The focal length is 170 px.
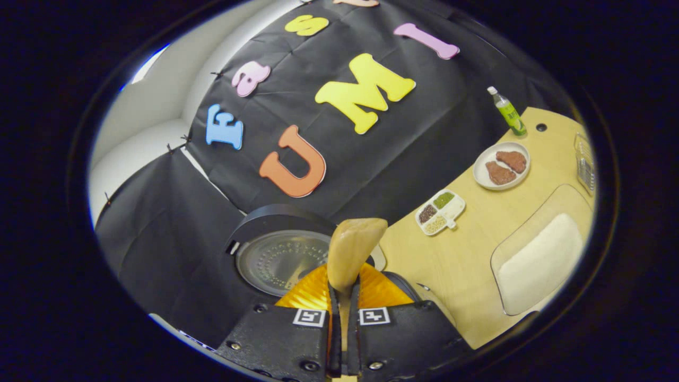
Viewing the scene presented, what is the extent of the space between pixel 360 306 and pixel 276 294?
0.217 m

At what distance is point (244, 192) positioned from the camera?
0.818 meters

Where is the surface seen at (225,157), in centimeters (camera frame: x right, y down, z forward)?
(-62.9, -22.8, 77.2)

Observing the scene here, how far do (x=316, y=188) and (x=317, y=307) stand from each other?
2.243 feet

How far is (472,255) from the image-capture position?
27.8 centimetres

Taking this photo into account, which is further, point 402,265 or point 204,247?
point 204,247

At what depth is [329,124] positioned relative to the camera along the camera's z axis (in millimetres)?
632

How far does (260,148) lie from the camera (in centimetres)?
72.4

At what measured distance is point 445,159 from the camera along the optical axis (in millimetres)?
581

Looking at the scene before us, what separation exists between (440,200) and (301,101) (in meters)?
0.697

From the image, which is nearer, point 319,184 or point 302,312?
point 302,312

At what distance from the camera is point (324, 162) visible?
0.694 m

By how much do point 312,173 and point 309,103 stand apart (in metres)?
0.342

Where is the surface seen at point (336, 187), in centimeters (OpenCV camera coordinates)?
(-1.2, -3.2, 72.5)

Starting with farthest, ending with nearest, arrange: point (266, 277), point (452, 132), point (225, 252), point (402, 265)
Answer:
point (452, 132)
point (402, 265)
point (266, 277)
point (225, 252)

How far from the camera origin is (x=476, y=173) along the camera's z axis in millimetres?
428

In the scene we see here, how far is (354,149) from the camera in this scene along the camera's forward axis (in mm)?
652

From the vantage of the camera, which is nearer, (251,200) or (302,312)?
(302,312)

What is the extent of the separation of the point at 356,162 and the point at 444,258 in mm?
503

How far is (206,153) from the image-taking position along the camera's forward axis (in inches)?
30.60

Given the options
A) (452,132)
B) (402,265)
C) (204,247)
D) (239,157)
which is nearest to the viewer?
(402,265)

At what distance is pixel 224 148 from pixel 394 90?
893 millimetres

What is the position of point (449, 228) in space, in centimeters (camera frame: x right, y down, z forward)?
(31.5, 11.1, 41.1)
